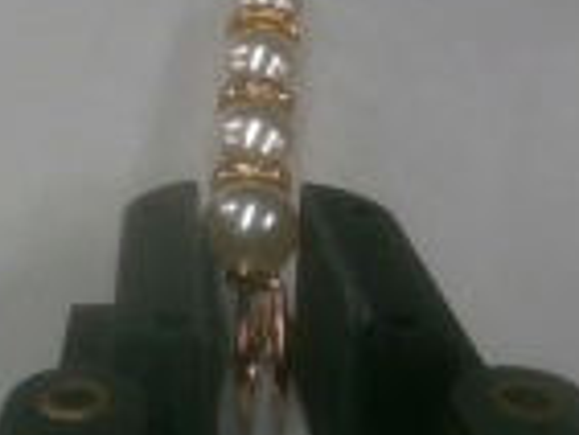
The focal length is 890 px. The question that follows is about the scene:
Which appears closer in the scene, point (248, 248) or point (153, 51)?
point (248, 248)

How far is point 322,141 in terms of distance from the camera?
0.132m

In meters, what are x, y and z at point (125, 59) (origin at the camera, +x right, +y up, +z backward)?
(-0.025, 0.024, -0.133)

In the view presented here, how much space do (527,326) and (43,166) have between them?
0.070 metres

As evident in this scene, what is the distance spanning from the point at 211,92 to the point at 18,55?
0.096 ft

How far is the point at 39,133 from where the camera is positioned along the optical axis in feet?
0.401

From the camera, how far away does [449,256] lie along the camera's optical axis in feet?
0.426

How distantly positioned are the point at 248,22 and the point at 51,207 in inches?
1.73

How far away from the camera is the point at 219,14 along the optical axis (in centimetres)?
14.2

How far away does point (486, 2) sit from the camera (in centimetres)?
15.8

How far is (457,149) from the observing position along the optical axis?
0.140 meters

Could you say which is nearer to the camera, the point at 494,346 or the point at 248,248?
the point at 248,248

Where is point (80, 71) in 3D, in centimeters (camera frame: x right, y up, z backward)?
(-3.1, 2.2, -12.9)

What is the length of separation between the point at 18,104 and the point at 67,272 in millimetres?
28

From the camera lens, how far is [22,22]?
13.1cm

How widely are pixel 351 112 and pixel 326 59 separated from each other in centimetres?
1.0

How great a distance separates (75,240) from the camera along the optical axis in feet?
0.380

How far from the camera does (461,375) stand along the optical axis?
0.244ft

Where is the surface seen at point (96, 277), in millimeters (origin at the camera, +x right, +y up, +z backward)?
(-25, -8, -114)

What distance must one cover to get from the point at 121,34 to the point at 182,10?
1.1 centimetres
